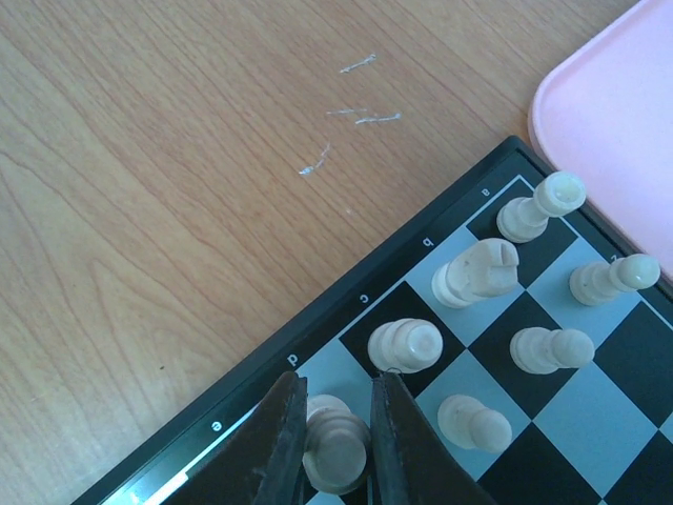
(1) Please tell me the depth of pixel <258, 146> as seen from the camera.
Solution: Approximately 17.6 centimeters
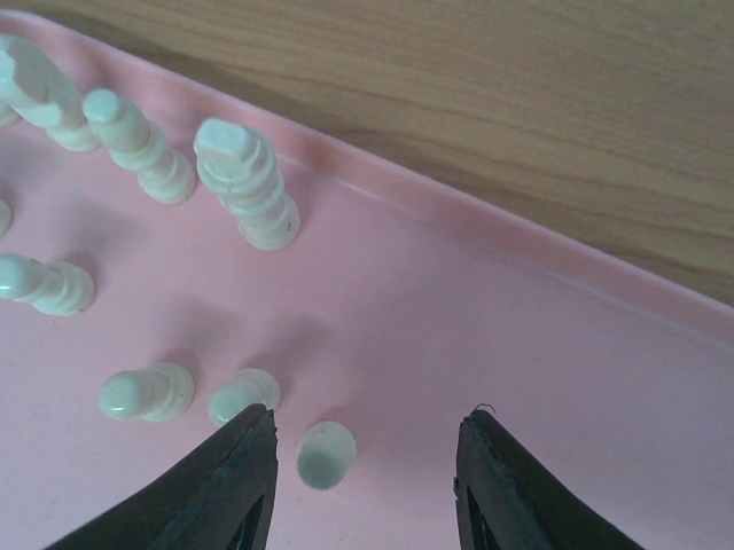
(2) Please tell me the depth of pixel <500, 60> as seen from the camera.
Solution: Approximately 15.6 centimeters
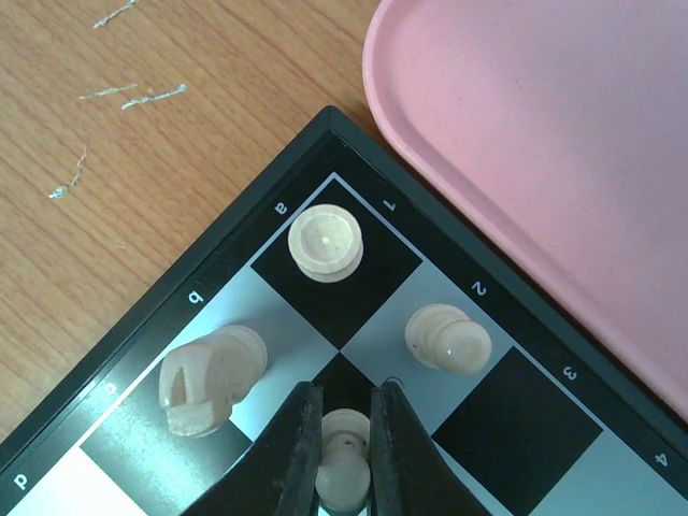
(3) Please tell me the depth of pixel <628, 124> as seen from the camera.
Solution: Approximately 12.4 centimeters
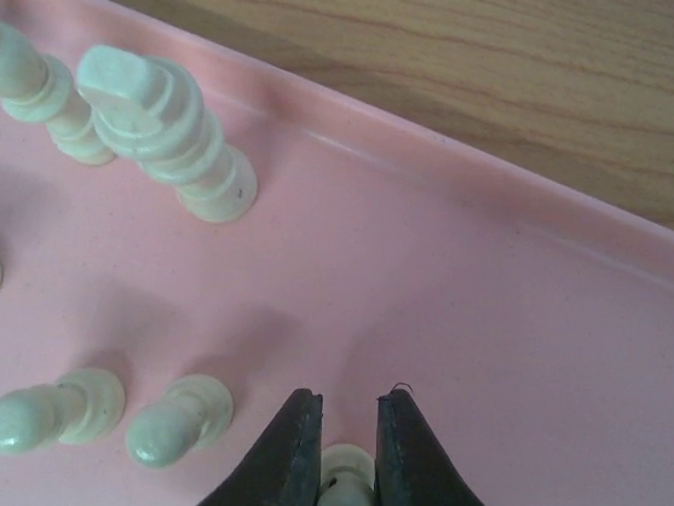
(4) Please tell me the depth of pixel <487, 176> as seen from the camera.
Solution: Approximately 10.5 centimeters
